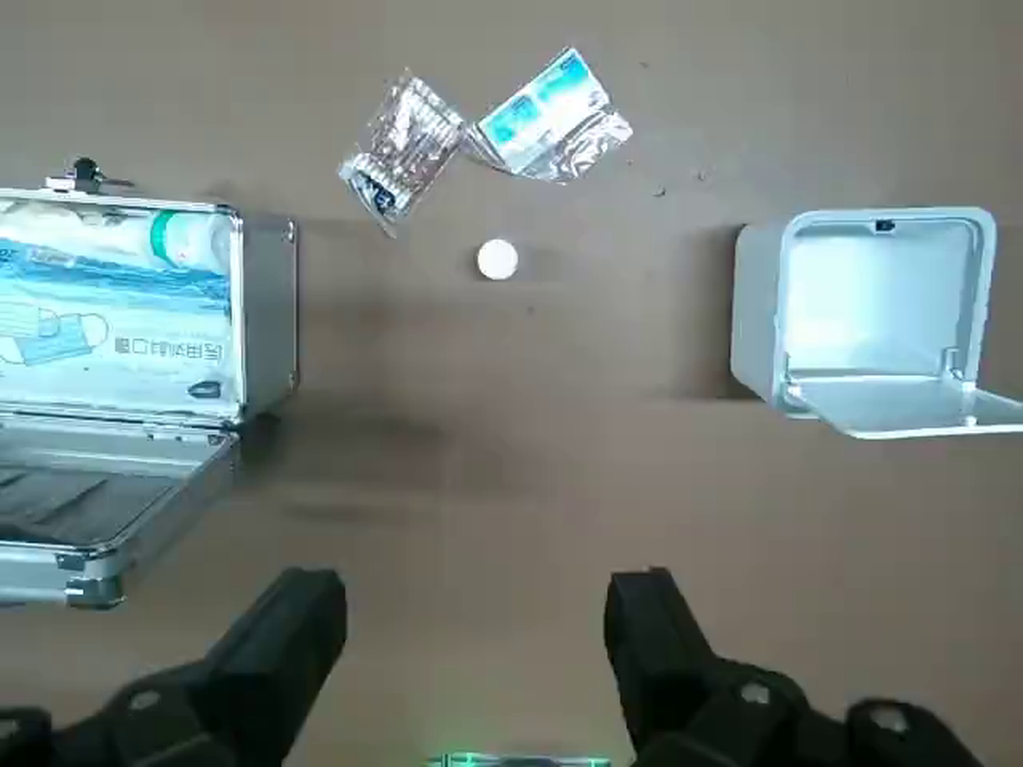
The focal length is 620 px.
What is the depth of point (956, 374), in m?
0.446
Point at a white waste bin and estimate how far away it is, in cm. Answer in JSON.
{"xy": [871, 336], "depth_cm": 54.4}
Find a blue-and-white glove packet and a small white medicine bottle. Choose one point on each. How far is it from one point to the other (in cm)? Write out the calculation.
Blue-and-white glove packet: at (552, 120), depth ~ 51.6 cm
Small white medicine bottle: at (497, 261), depth ~ 53.2 cm
Gap across the image ~ 12.4 cm
Depth gap = 53.2 - 51.6 = 1.6 cm
Straight-line distance = sqrt(gap across the image**2 + depth gap**2) = sqrt(12.4**2 + 1.6**2) = 12.5 cm
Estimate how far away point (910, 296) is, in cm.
50.4
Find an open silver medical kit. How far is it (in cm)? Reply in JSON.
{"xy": [120, 320], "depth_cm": 44.5}
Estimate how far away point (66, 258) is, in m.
0.454
